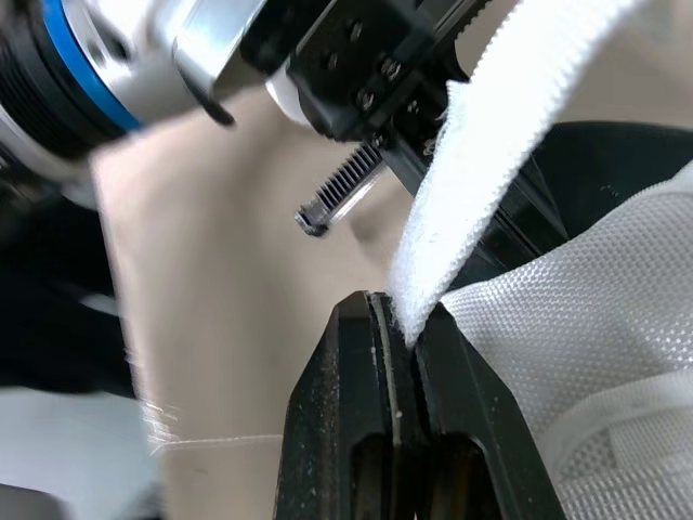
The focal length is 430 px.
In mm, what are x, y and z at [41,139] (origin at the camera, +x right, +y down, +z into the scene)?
(-123, -49, 170)

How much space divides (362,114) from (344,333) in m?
0.064

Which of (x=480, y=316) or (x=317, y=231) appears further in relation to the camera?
(x=317, y=231)

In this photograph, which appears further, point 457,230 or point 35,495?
point 35,495

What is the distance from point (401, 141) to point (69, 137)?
0.142 metres

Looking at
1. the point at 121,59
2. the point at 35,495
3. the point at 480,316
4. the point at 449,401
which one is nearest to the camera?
the point at 449,401

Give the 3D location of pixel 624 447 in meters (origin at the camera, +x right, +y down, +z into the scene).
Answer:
(0.051, 0.034, 0.076)

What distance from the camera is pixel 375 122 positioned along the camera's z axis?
115 millimetres

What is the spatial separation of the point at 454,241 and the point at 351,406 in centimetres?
3.2

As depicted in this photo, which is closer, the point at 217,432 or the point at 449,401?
the point at 449,401

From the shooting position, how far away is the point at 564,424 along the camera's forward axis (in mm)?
83

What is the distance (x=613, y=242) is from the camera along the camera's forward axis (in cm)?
9.2

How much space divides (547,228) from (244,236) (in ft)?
0.484

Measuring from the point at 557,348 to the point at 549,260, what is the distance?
20 mm

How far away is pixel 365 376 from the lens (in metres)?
0.063

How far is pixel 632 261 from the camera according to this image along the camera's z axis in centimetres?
8.9

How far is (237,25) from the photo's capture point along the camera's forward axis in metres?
0.082

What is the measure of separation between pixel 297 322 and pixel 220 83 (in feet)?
0.360

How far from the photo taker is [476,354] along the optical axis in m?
0.068

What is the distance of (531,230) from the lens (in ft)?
0.333

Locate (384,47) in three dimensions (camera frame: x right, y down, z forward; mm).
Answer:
(10, -53, 103)

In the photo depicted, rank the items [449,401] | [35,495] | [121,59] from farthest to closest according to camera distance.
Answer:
[35,495] > [121,59] > [449,401]

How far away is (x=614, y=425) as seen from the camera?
0.257ft
